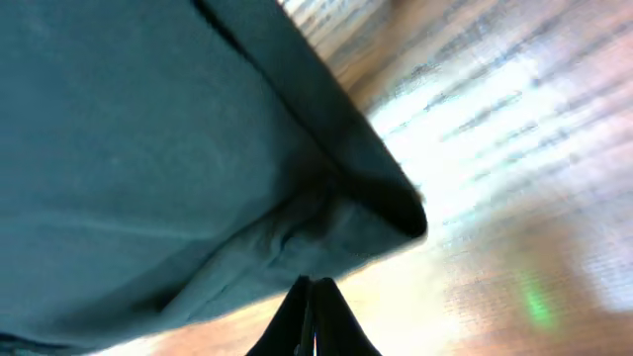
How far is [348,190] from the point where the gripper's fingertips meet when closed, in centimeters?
3.5

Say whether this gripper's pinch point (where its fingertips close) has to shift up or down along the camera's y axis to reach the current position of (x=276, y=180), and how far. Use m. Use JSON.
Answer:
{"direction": "up", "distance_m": 0.034}

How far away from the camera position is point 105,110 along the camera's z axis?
0.344 ft

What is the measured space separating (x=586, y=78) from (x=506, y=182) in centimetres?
3.5

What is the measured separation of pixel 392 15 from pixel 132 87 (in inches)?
3.07

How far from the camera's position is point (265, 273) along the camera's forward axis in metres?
0.14

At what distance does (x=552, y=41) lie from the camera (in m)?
0.07

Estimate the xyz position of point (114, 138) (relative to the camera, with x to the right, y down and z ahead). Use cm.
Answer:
(-7.0, -1.3, 11.3)

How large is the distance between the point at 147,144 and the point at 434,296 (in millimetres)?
134

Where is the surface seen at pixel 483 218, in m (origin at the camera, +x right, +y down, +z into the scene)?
(0.059, 0.014, 0.111)

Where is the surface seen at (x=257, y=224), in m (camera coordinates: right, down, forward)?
(-0.022, 0.019, 0.127)

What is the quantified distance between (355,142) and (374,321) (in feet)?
0.37

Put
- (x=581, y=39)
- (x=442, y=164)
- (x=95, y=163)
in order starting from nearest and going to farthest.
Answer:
(x=581, y=39)
(x=442, y=164)
(x=95, y=163)

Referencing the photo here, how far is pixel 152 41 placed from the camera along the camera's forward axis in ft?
0.28

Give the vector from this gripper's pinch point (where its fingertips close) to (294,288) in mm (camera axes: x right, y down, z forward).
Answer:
(-5, -6, -13)

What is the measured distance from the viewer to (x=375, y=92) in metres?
0.09

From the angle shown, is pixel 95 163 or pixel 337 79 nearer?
pixel 337 79

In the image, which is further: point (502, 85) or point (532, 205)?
point (532, 205)

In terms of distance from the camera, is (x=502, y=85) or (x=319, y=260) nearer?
(x=502, y=85)

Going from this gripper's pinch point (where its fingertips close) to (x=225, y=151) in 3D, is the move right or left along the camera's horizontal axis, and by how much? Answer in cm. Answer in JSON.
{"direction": "left", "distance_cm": 2.9}

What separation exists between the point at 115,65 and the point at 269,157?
2.07 inches

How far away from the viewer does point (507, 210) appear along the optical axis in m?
0.11

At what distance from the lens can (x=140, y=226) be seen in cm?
13.9

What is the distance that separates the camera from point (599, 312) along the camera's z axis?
5.20 inches

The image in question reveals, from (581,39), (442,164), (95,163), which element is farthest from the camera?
(95,163)

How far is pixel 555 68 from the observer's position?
0.253 feet

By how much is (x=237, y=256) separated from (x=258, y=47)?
88 mm
